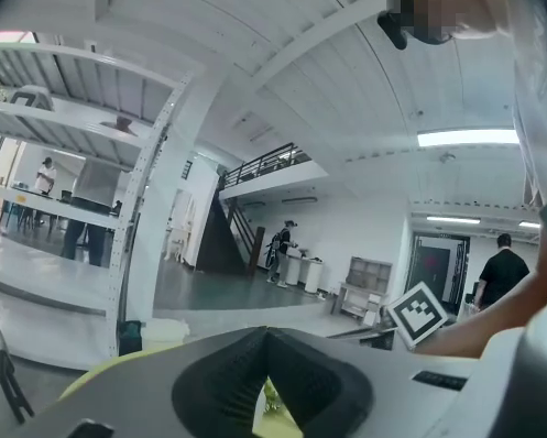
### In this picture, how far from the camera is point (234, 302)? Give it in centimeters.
About 199.9 cm.

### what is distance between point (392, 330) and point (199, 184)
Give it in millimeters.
About 4722 mm.

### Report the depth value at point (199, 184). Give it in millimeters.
About 4235 mm.

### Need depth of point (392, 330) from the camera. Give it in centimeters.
About 16.6 cm.

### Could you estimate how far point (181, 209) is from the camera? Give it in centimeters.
About 482.8 cm.

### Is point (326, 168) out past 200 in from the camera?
No.

